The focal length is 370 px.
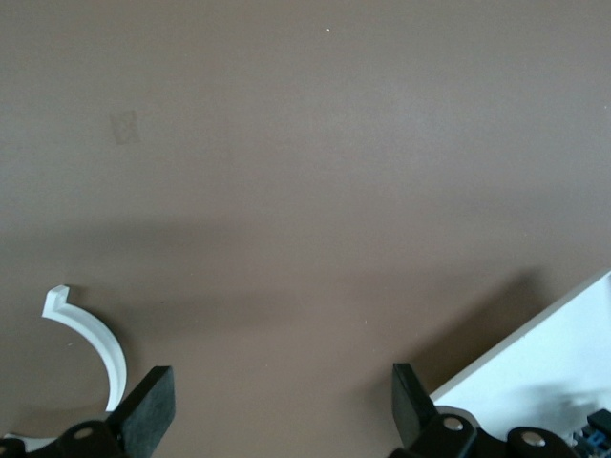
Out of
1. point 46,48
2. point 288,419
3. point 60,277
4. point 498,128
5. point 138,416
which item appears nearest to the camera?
point 138,416

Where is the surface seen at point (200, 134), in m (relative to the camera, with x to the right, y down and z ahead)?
(-0.103, -0.094, 0.351)

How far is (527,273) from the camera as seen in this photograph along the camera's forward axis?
42.7 cm

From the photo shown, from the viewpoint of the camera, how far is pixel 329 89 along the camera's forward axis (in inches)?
14.13

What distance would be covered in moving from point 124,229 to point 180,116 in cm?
12.1

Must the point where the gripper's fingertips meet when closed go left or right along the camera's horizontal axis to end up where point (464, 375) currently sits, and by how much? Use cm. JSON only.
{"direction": "right", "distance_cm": 16.6}

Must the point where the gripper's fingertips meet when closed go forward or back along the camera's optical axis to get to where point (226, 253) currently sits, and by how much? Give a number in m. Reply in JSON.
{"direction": "forward", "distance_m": 0.211}

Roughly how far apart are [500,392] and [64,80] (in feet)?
1.68

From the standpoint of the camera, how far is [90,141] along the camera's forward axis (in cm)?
33.9

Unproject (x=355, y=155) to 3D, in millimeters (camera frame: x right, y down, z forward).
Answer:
(48, -79, 375)

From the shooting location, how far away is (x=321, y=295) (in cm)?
39.7

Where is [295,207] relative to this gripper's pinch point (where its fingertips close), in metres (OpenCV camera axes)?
(-0.003, -0.088, 0.212)

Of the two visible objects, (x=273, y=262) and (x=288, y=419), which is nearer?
(x=273, y=262)

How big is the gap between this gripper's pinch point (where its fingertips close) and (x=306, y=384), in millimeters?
273

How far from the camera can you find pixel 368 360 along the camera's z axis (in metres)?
0.42

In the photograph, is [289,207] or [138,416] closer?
[138,416]

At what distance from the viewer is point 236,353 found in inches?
15.61

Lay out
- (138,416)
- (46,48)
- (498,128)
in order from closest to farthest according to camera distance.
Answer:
(138,416) < (46,48) < (498,128)

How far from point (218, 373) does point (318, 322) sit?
0.12 meters

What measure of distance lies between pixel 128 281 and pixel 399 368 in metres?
0.31

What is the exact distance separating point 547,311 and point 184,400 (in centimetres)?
38.9

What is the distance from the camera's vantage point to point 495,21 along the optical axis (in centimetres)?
36.8

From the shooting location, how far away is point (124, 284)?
36.7 centimetres

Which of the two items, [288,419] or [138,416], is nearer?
[138,416]

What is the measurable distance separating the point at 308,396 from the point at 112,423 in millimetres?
336

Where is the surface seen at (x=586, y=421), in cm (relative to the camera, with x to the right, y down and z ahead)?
(29.7, 20.1, 39.3)

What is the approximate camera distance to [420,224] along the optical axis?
1.306ft
